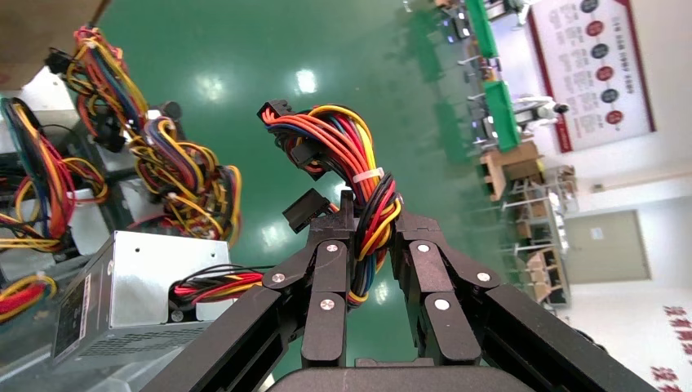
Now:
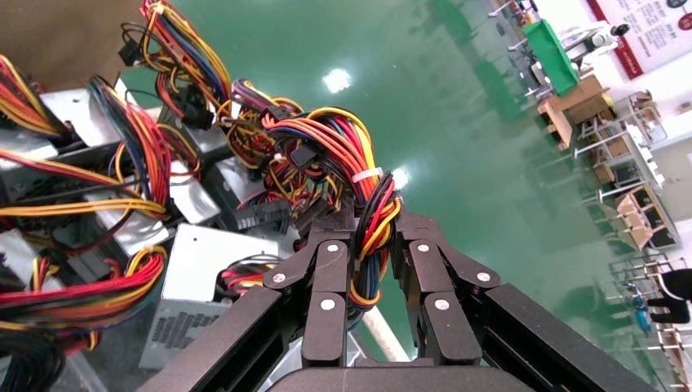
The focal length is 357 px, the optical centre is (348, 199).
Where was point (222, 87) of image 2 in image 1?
[138, 121]
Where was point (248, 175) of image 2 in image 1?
[149, 197]
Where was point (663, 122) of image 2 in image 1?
[578, 196]
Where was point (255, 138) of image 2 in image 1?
[162, 167]
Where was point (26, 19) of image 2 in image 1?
out of view
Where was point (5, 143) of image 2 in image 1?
out of view
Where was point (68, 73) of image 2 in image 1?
out of view
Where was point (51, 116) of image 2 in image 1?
out of view
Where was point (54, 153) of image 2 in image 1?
out of view
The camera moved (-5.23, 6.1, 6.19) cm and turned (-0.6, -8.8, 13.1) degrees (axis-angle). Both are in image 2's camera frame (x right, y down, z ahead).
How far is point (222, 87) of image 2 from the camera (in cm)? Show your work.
Match in image 1: (138, 121)
Lens distortion: small
Corrected for the turn = (138, 121) rotated by (0.6, 8.8, -13.1) degrees = (194, 163)
Shift in y = 163 − 87 = 76 px
Pixels from centre = 163 − 199 = -36 px
Depth = (focal length × move down − pixels from centre × move ahead) ÷ shift = (357 × 6.1 − (-36) × 6.19) ÷ 76 = (2177.7 − (-222.84)) ÷ 76 = 2400.54 ÷ 76 = 31.6 cm
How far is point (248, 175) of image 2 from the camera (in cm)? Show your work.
Match in image 1: (149, 197)
Lens distortion: small
Corrected for the turn = (149, 197) rotated by (0.6, 8.8, -13.1) degrees = (219, 230)
Shift in y = 230 − 175 = 55 px
Pixels from centre = 230 − 199 = 31 px
Depth = (focal length × move down − pixels from centre × move ahead) ÷ shift = (357 × 6.1 − 31 × 6.19) ÷ 55 = (2177.7 − 191.89) ÷ 55 = 1985.81 ÷ 55 = 36.1 cm
